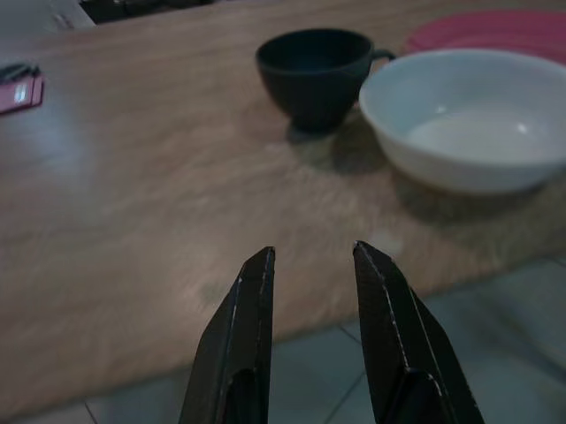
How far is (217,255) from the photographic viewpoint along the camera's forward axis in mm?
222

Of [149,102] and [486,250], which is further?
[149,102]

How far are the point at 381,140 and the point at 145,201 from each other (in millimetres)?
172

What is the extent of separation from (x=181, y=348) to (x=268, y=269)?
11.6 cm

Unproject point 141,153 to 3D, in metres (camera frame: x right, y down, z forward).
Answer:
(-0.125, -0.050, 0.310)

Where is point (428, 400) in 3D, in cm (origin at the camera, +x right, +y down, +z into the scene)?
(2.5, 3.3, 6.3)

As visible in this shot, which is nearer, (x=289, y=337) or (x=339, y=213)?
(x=289, y=337)

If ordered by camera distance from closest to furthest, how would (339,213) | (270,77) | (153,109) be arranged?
1. (339,213)
2. (270,77)
3. (153,109)

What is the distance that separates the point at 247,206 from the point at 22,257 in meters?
0.15

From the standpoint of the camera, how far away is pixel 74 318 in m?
0.20

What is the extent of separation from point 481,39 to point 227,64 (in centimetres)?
28.2

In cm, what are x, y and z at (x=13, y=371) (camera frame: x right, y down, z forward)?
(-13.9, 8.1, 18.2)

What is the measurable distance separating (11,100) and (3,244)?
0.25 meters

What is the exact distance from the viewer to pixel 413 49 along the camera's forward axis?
0.38 m

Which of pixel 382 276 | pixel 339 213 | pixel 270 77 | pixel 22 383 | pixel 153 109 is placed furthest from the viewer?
pixel 153 109

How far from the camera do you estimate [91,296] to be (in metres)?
0.21

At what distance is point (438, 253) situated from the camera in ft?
0.68

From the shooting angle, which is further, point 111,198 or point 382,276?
point 111,198

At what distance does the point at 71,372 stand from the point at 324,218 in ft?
0.53

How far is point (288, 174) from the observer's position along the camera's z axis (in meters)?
0.27

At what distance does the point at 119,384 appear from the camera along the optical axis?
6.85 inches

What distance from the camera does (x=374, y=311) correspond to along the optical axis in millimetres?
84

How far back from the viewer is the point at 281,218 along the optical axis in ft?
0.78
